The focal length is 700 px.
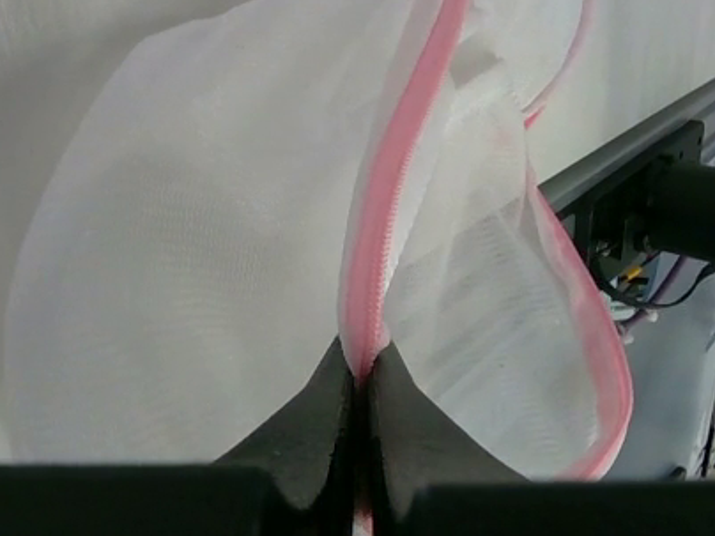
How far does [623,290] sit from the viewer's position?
49.5cm

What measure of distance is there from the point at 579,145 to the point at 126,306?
291 millimetres

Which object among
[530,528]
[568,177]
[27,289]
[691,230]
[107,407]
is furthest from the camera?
[691,230]

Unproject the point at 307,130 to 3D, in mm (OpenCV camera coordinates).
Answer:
(-16, -45, 226)

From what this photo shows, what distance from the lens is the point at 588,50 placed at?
1.220 ft

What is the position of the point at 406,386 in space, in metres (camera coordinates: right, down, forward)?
(0.008, 0.019, 0.111)

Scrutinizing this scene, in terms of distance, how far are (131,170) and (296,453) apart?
0.407 ft

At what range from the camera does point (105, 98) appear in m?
0.174

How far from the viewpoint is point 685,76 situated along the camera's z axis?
508mm

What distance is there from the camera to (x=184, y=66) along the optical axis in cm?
18.8

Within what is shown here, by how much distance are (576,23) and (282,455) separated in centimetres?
33.0

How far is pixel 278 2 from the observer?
0.206 m

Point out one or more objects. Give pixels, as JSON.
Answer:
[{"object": "mesh", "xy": [199, 236]}]

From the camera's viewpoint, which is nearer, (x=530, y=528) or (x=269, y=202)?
(x=530, y=528)

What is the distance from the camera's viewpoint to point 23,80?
0.159 metres

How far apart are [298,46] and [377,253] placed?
11.2 centimetres

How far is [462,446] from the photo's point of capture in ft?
0.282

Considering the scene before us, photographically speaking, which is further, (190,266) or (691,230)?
(691,230)
